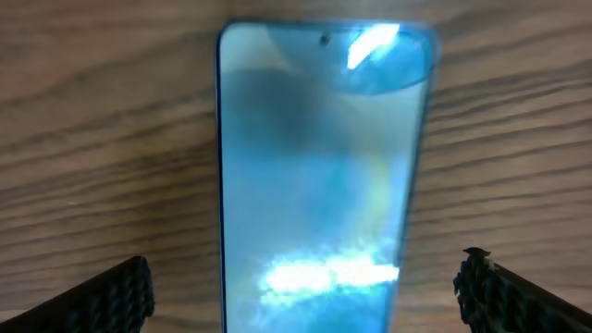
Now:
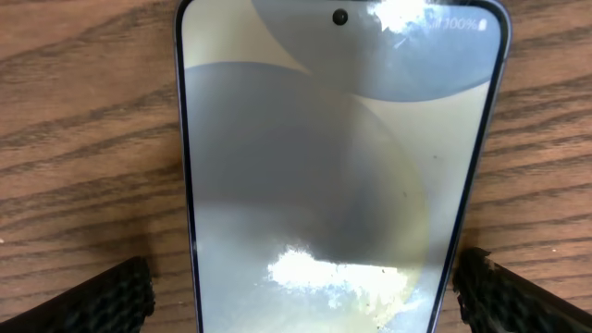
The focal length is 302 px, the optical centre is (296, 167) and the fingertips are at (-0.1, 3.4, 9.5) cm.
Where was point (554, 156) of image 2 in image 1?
[475, 135]
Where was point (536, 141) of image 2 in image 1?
[463, 125]
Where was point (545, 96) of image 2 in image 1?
[467, 92]
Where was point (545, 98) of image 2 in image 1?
[467, 94]
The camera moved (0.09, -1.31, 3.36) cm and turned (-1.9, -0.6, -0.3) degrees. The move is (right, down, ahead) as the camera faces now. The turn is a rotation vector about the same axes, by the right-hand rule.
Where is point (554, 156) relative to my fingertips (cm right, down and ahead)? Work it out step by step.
In image 1: (475, 135)
Lens distortion: small
Corrected for the turn = (475, 135) rotated by (1.9, 0.6, 0.3) degrees = (480, 126)
Disparity in x = 480 - 554 = -74 px
Pixels from centre = 480 - 296 = 184 px
Depth = (focal length · move right - pixels from centre · move ahead) / disparity = (302 · 0.09 - 184 · 3.36) / (-74) = (27.18 - 618.24) / (-74) = -591.06 / (-74) = 8.0 cm
Right of the camera = (x - centre x) · depth / focal length = (554 - 296) · 8.0 / 302 = 6.8 cm
Down from the camera = (y - centre y) · depth / focal length = (156 - 167) · 8.0 / 302 = -0.3 cm
From the fingertips = (right, down, depth) - fingertips = (6.8, -0.3, 8.0) - (-0.1, 3.4, 9.5) = (6.9, -3.7, -1.5) cm
If I closed now, would that point be between the fingertips? no
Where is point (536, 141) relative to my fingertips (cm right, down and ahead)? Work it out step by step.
In image 1: (463, 125)
Lens distortion: small
Corrected for the turn = (463, 125) rotated by (1.9, 0.6, 0.3) degrees = (468, 115)
Disparity in x = 468 - 536 = -68 px
Pixels from centre = 468 - 296 = 172 px
Depth = (focal length · move right - pixels from centre · move ahead) / disparity = (302 · 0.09 - 172 · 3.36) / (-68) = (27.18 - 577.92) / (-68) = -550.74 / (-68) = 8.1 cm
Right of the camera = (x - centre x) · depth / focal length = (536 - 296) · 8.1 / 302 = 6.4 cm
Down from the camera = (y - centre y) · depth / focal length = (141 - 167) · 8.1 / 302 = -0.7 cm
From the fingertips = (right, down, depth) - fingertips = (6.4, -0.7, 8.1) - (-0.1, 3.4, 9.5) = (6.5, -4.1, -1.4) cm
If I closed now, would that point be between the fingertips? no
